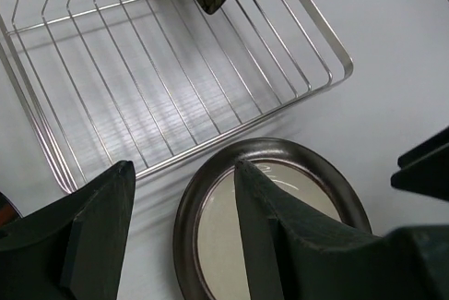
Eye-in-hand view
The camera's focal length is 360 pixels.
If the arm reached for the image centre instead of the rack at (122,71), which way would it be off from the rack at (122,71), left or right?

right

In a per-half count of items, which half's total, right or left, does the rack at (122,71) add to?

left

